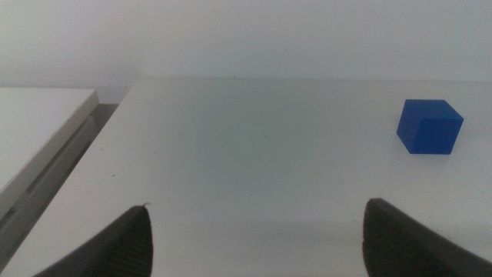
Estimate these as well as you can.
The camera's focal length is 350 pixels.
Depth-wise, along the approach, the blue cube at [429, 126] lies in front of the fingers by 11.2 inches.
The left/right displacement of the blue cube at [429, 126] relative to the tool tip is 8.2 inches right.
